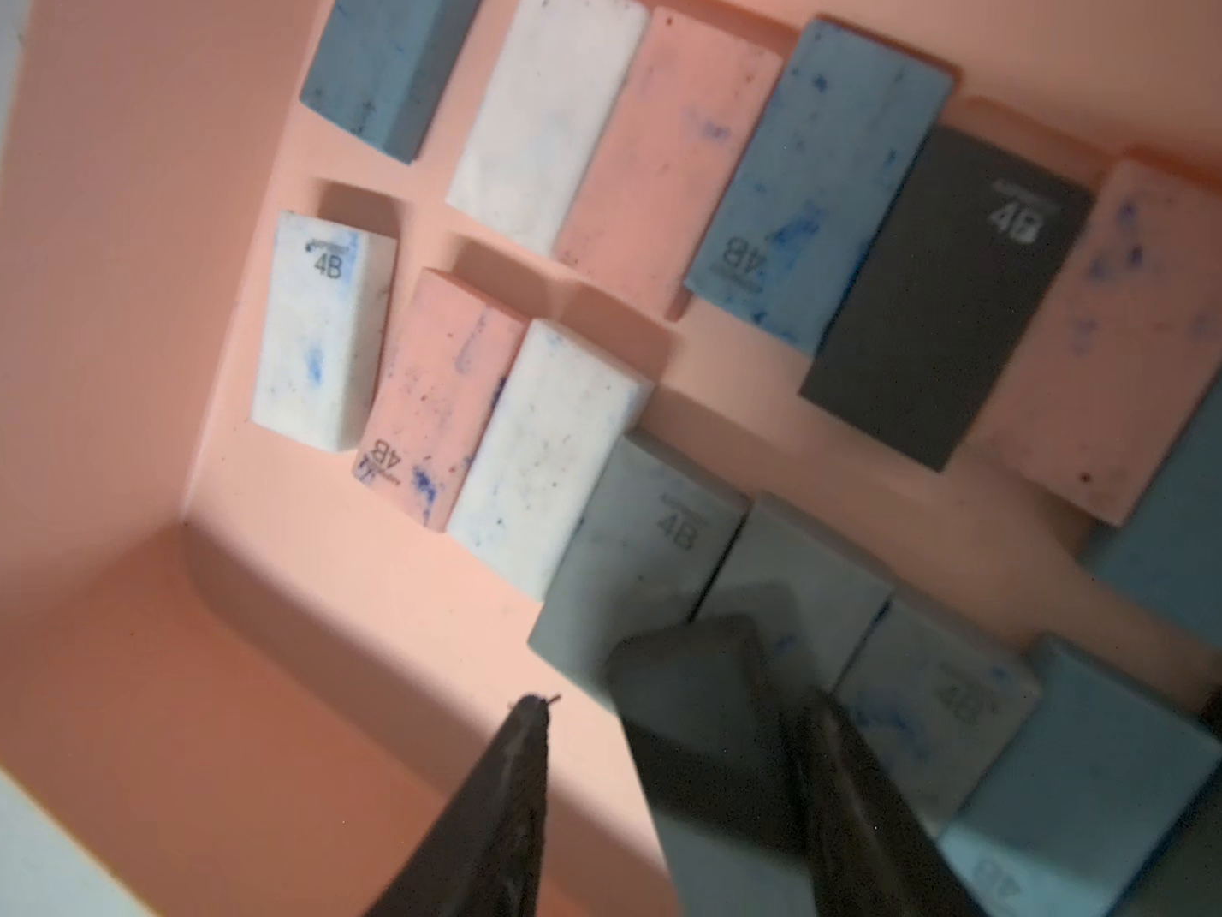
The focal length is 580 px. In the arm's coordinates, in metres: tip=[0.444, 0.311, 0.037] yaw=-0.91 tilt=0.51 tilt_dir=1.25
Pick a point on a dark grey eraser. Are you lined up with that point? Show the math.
Dark grey eraser: at (701, 726)
Where the gripper would land: (676, 727)
Error right in the picture: about 0.005 m
Error up in the picture: about 0.004 m
Picture right, in the arm's axes = (cos(yaw), sin(yaw)) = (cos(-0.91), sin(-0.91)) = (0.614, -0.790)
Picture up, in the arm's axes = (-sin(yaw), cos(yaw)) = (0.790, 0.614)
Move = error right * picture right + error up * picture up = 0.005 * (0.614, -0.790) + 0.004 * (0.790, 0.614) = (0.006, -0.001) m
Goal = tip + move = (0.444, 0.311) + (0.006, -0.001) = (0.450, 0.310) m
Distance to move = sqrt(0.006^2 + (-0.001)^2) = 0.006 m
Lined up (within 0.02 m)? 0.006 < 0.02, so yes
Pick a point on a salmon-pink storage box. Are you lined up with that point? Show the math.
Salmon-pink storage box: at (80, 602)
Where the gripper would land: (676, 727)
Error right in the picture: about -0.140 m
Error up in the picture: about 0.005 m
Picture right, in the arm's axes = (cos(yaw), sin(yaw)) = (cos(-0.91), sin(-0.91)) = (0.614, -0.790)
Picture up, in the arm's axes = (-sin(yaw), cos(yaw)) = (0.790, 0.614)
Move = error right * picture right + error up * picture up = -0.140 * (0.614, -0.790) + 0.005 * (0.790, 0.614) = (-0.082, 0.114) m
Goal = tip + move = (0.444, 0.311) + (-0.082, 0.114) = (0.362, 0.425) m
Distance to move = sqrt((-0.082)^2 + 0.114^2) = 0.140 m
Lined up (within 0.02 m)? 0.140 >= 0.02, so no
